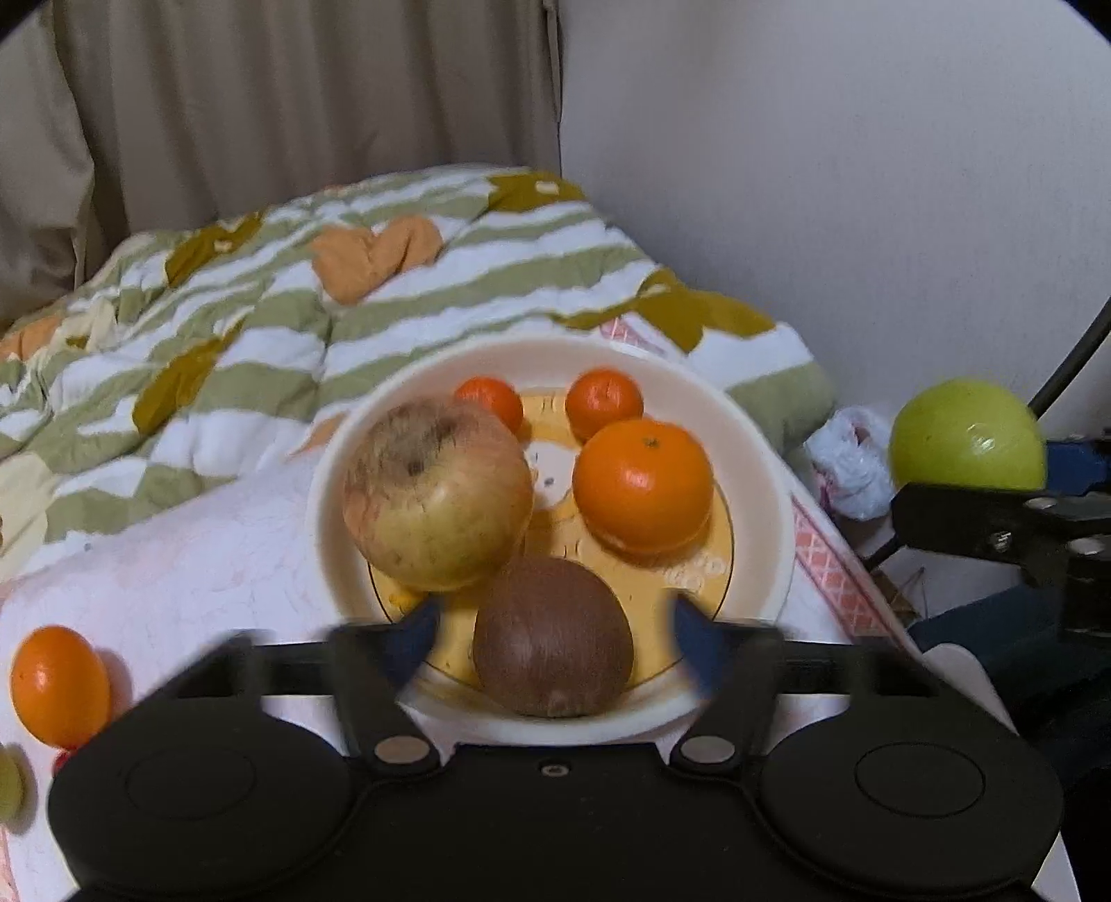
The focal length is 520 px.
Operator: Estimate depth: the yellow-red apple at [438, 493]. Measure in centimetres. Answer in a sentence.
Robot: The yellow-red apple at [438, 493] has a depth from the camera of 16.4 cm.
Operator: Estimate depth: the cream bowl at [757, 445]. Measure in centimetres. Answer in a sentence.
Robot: The cream bowl at [757, 445] has a depth from the camera of 22.3 cm.
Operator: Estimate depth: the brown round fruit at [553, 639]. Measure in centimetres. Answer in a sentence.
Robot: The brown round fruit at [553, 639] has a depth from the camera of 15.3 cm.
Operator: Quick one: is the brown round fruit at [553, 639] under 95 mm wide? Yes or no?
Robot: Yes
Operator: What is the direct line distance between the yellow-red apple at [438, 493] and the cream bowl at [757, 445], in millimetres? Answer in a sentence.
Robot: The yellow-red apple at [438, 493] and the cream bowl at [757, 445] are 143 mm apart.
